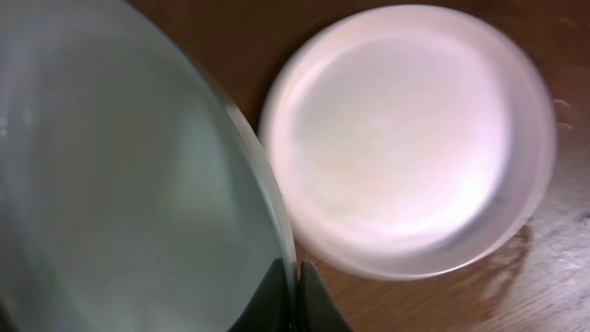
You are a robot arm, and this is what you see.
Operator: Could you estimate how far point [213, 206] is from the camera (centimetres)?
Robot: 10.7
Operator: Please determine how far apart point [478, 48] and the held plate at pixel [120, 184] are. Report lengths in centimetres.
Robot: 24.4
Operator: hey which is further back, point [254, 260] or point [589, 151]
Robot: point [589, 151]
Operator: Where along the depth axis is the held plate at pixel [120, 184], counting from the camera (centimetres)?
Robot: 12.2
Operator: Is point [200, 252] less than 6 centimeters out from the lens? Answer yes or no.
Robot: no
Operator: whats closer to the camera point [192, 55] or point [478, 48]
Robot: point [478, 48]
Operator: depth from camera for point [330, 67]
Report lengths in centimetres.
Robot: 23.3
